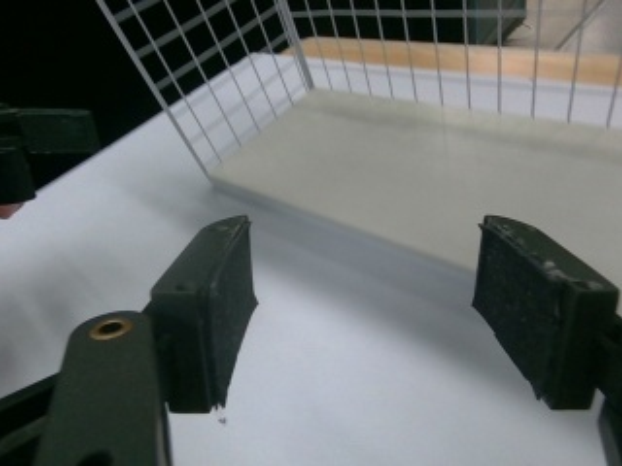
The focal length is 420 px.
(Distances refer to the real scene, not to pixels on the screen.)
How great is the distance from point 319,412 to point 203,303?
169mm

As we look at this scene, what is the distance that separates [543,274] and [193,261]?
0.065 metres

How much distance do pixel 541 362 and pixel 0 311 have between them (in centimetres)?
43.0

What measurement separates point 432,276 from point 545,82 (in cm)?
23.8

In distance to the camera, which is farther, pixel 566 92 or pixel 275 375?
pixel 566 92

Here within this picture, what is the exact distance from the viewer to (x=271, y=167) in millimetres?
381

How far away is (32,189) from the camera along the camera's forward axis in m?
0.190

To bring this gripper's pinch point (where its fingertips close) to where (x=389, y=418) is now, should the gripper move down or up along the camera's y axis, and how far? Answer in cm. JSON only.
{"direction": "down", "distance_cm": 8.5}

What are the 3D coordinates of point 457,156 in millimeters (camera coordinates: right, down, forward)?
(111, -58, 312)

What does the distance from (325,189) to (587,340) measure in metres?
0.272

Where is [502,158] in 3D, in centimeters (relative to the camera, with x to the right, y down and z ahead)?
(13.8, -5.4, 29.4)

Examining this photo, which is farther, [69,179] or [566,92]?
[69,179]

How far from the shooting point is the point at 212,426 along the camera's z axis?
0.233m

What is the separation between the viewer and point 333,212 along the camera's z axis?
1.017 ft

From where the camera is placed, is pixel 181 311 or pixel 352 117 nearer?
pixel 181 311

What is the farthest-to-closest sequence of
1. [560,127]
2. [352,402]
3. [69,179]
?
[69,179], [560,127], [352,402]

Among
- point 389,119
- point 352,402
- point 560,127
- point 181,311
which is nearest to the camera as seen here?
point 181,311

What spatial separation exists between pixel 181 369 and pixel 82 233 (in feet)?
1.332

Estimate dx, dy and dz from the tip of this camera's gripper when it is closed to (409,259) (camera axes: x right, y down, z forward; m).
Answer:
(0.047, 0.011, 0.159)

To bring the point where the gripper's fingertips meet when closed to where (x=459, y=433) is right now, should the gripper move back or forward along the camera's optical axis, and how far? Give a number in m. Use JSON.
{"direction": "forward", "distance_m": 0.077}

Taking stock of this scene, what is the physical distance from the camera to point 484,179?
284 millimetres

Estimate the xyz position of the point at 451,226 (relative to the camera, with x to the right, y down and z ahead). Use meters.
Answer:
(0.090, -0.004, 0.264)

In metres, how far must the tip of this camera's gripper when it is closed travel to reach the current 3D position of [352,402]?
0.133

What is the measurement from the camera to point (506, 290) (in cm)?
8.8

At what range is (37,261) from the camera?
417 millimetres

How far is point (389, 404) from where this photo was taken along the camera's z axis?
0.687 feet

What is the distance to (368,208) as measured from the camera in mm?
302
